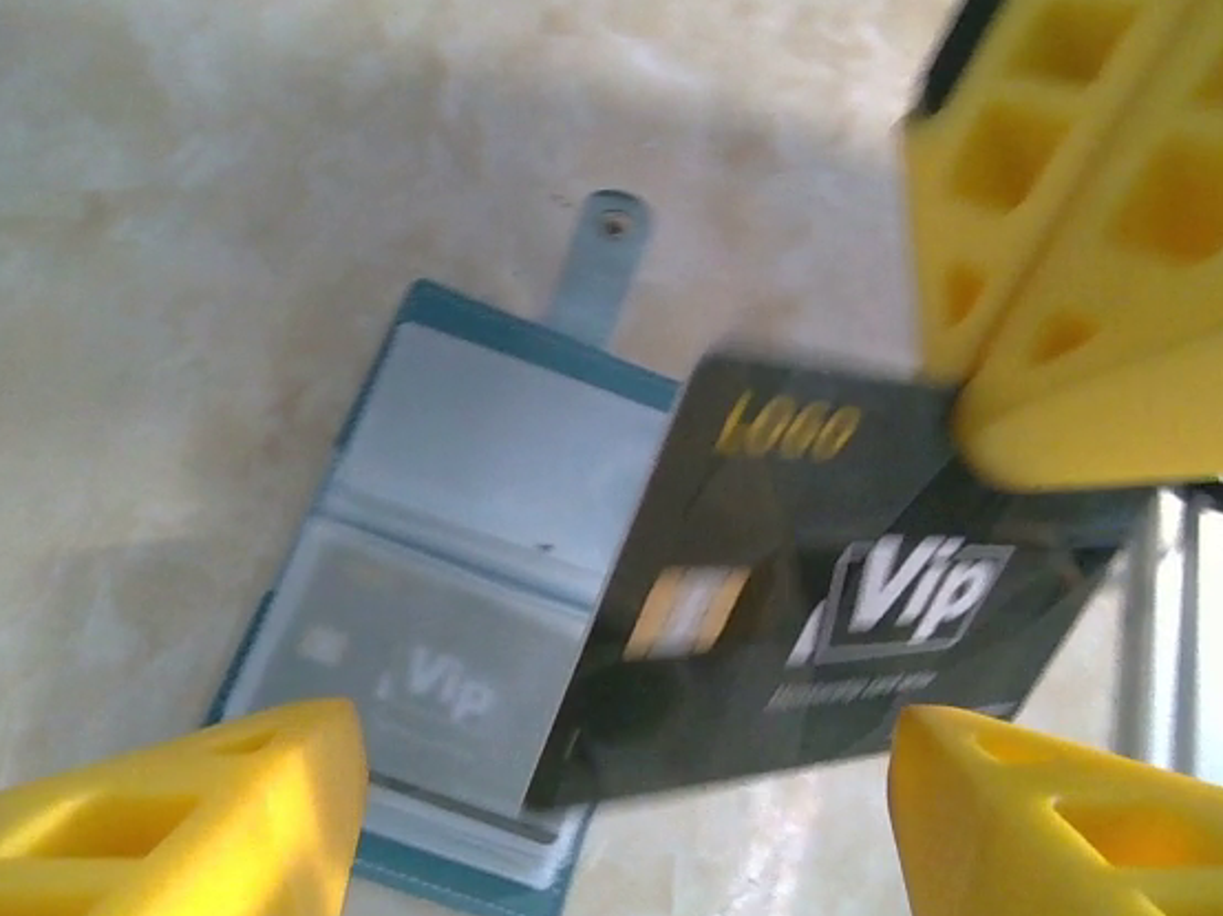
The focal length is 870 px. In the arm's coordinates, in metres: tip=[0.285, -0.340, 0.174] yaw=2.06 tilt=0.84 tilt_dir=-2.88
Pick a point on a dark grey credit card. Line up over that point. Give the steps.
Dark grey credit card: pixel (835, 601)
Going straight down, the gripper lands at: (628, 747)
Offset right in the image ≈ 0.022 m
Offset up in the image ≈ 0.016 m
Image right, in the arm's axes = (cos(yaw), sin(yaw)) = (cos(2.06), sin(2.06)) = (-0.470, 0.883)
Image up, in the arm's axes = (-sin(yaw), cos(yaw)) = (-0.883, -0.470)
Move = offset right × image right + offset up × image up = 0.022 × (-0.470, 0.883) + 0.016 × (-0.883, -0.470) = (-0.024, 0.012) m
Target = tip + move = (0.285, -0.340) + (-0.024, 0.012) = (0.261, -0.328) m
Length of the move = √((-0.024)² + 0.012²) = 0.027 m
Lined up before moving (within 0.02 m)? 0.027 ≥ 0.02, so no
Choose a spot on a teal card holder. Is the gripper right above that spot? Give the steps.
Teal card holder: pixel (442, 557)
Going straight down, the gripper lands at: (628, 747)
Offset right in the image ≈ -0.016 m
Offset up in the image ≈ 0.051 m
Image right, in the arm's axes = (cos(yaw), sin(yaw)) = (cos(2.06), sin(2.06)) = (-0.470, 0.883)
Image up, in the arm's axes = (-sin(yaw), cos(yaw)) = (-0.883, -0.470)
Move = offset right × image right + offset up × image up = -0.016 × (-0.470, 0.883) + 0.051 × (-0.883, -0.470) = (-0.038, -0.038) m
Target = tip + move = (0.285, -0.340) + (-0.038, -0.038) = (0.247, -0.378) m
Length of the move = √((-0.038)² + (-0.038)²) = 0.054 m
Lined up (within 0.02 m)? 0.054 ≥ 0.02, so no
